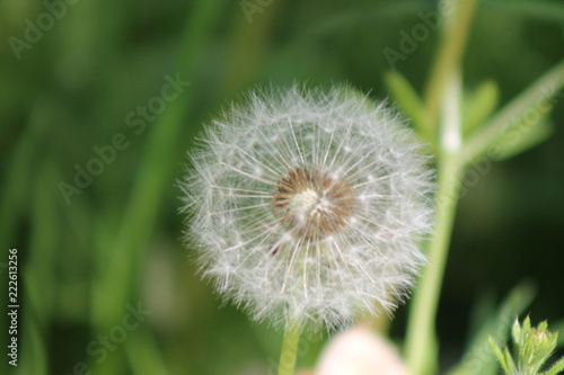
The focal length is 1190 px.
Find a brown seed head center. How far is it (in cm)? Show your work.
Position in the image: (313, 203)
Edges: (274, 193), (350, 213)
Span in the image = sqrt((350 - 274)^2 + (213 - 193)^2) = 79 px
Actual span: about 1.3 cm
Distance = focal length * actual span / span in the image = 1190 * 1.3 / 79 = 19.6 cm
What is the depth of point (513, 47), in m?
0.333
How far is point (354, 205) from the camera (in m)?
0.201
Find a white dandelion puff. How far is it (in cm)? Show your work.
Position in the image: (310, 205)
Edges: (191, 158), (423, 257)
Span in the image = sqrt((423 - 191)^2 + (257 - 158)^2) = 252 px
Actual span: about 4.3 cm
Distance = focal length * actual span / span in the image = 1190 * 4.3 / 252 = 20.3 cm
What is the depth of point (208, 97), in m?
0.334
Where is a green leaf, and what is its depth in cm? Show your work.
Position in the image: (408, 101)
Edges: (390, 72), (428, 140)
Span in the image = sqrt((428 - 390)^2 + (140 - 72)^2) = 78 px
Actual span: about 1.6 cm
Distance = focal length * actual span / span in the image = 1190 * 1.6 / 78 = 24.4 cm
